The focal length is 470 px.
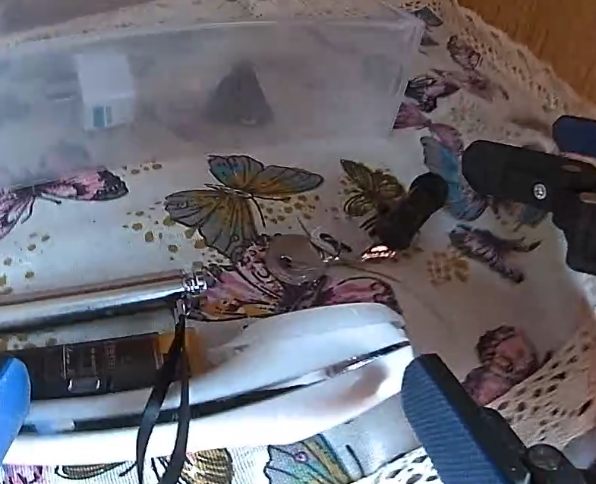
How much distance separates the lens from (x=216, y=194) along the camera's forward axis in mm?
214

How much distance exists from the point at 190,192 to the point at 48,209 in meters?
0.067

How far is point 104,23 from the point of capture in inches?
12.30

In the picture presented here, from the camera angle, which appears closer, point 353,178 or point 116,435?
point 116,435

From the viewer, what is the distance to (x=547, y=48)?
34.6 centimetres

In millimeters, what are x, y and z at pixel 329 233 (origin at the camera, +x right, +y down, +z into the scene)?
(14, -4, 209)

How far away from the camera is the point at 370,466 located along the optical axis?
137 millimetres

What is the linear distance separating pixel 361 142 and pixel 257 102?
72mm

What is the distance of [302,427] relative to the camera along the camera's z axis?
0.120 metres

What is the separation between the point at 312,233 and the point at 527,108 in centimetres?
27.1

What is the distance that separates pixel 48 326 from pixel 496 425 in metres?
0.144

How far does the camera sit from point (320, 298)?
184 millimetres

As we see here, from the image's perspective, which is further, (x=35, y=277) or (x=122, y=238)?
(x=122, y=238)

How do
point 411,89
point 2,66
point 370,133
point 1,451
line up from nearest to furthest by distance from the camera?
point 1,451 → point 2,66 → point 370,133 → point 411,89

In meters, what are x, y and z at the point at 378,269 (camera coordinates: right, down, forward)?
(0.035, 0.012, 0.199)

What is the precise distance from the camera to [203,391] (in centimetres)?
11.3

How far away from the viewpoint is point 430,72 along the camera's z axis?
35.1 cm

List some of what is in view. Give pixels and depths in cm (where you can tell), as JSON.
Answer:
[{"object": "clear bin", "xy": [156, 65]}, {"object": "metal rod", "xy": [58, 308], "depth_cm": 14.9}, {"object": "white adapter", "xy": [105, 92], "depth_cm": 18.2}]
